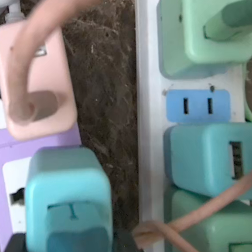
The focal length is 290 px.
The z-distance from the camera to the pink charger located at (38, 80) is 99 mm.
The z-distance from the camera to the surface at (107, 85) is 181 mm.
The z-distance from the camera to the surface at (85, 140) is 179 mm.
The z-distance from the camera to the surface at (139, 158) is 177 mm.
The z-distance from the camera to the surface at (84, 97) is 179 mm.
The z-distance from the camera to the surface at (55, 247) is 83 mm.
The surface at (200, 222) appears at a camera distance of 119 mm.
